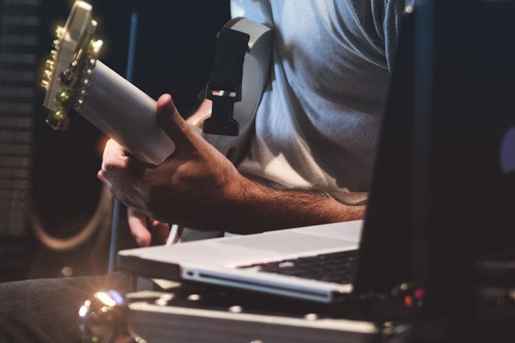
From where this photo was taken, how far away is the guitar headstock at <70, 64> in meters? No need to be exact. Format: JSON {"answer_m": 1.3}
